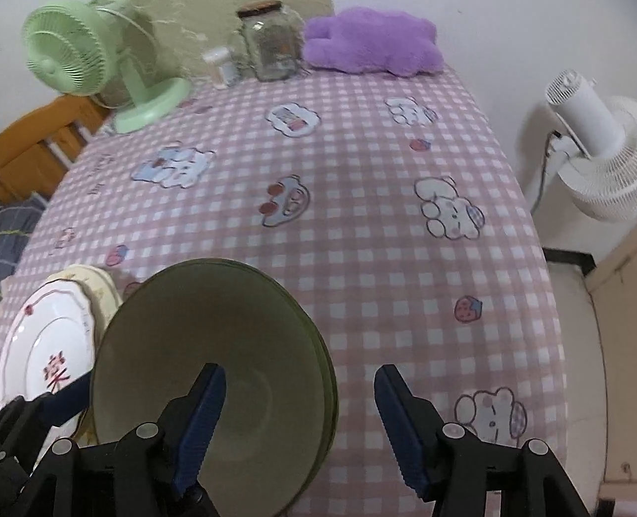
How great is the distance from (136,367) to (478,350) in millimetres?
229

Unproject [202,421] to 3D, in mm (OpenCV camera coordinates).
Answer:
(-36, 50, 80)

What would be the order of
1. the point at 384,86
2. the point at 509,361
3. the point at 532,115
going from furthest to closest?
1. the point at 532,115
2. the point at 384,86
3. the point at 509,361

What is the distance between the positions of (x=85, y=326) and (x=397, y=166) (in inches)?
13.08

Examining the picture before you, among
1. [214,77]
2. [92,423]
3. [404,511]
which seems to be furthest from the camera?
[214,77]

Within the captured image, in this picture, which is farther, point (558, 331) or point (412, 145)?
point (412, 145)

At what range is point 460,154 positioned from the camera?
315 millimetres

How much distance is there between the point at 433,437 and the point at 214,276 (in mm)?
110

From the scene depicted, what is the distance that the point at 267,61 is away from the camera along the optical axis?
1.382ft

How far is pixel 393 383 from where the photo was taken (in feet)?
0.318

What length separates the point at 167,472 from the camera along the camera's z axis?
2.16 inches

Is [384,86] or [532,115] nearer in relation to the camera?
[384,86]

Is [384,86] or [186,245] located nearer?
[186,245]

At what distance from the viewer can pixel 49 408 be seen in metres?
0.101

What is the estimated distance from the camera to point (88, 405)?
0.132 m

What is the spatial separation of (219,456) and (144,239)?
0.839 ft

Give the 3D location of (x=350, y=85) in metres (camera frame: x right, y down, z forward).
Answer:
(0.053, -0.267, 0.416)

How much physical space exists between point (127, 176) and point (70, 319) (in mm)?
238

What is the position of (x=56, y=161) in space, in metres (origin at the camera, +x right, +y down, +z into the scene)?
(-0.805, -0.340, 0.665)

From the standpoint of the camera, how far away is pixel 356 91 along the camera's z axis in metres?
0.405

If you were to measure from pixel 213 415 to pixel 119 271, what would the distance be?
26.3 cm

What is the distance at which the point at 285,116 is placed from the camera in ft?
1.256

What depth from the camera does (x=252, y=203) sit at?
0.300 meters
